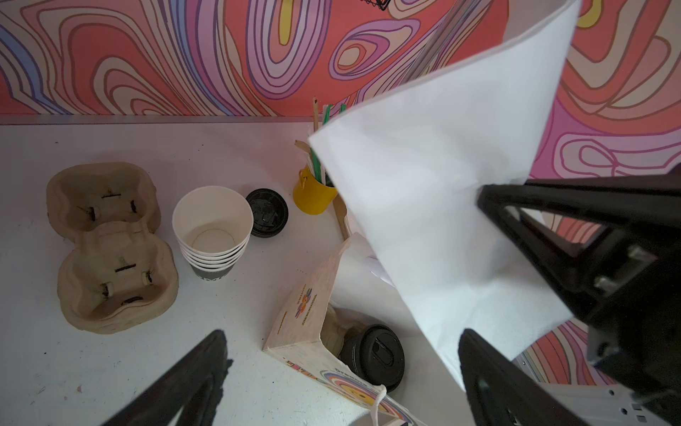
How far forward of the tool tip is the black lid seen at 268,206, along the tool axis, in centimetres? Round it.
39 cm
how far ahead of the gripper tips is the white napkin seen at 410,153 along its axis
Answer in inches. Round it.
2 in
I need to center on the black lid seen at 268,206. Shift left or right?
left
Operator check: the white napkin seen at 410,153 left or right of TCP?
right
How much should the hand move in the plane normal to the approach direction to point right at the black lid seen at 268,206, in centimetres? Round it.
15 cm left and 13 cm down
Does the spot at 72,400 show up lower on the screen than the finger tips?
yes
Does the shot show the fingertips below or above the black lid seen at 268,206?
below
